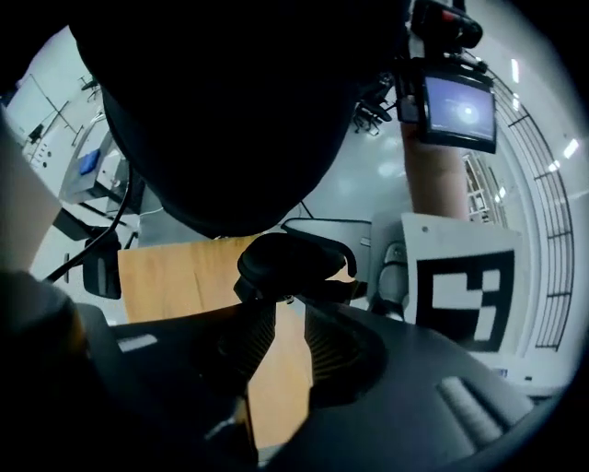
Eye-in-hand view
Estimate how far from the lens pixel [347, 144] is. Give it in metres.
2.053
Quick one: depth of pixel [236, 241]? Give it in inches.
16.0
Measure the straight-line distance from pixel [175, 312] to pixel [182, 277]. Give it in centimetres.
10.9
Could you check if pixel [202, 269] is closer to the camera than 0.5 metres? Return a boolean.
true
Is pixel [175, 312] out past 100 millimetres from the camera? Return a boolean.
true
